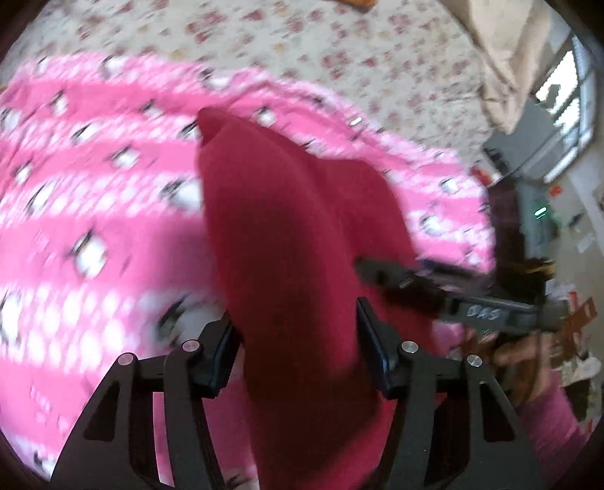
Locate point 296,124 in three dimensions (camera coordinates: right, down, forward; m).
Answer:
(-0.003, -0.209, 0.360)

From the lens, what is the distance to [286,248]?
10.6 cm

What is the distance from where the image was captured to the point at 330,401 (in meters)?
0.089

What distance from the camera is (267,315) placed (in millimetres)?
99

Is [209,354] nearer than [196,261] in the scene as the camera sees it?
Yes

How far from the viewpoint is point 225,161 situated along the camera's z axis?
12.2cm

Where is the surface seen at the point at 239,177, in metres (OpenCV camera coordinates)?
(-0.031, -0.037, 0.116)

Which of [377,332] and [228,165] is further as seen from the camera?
[228,165]

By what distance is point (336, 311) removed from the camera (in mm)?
98

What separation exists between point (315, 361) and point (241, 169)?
103 millimetres

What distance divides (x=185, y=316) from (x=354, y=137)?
0.426 m

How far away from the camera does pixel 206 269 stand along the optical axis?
17.4 cm

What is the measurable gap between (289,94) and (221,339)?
0.377 m

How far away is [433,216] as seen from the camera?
393mm

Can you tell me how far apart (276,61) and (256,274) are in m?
0.393

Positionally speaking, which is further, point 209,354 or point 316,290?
point 316,290

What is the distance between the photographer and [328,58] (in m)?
0.334

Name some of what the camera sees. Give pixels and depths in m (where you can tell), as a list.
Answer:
- floral bedsheet (302, 41)
- dark red folded garment (286, 241): 0.107 m
- curtain (502, 56)
- pink penguin blanket (94, 196)
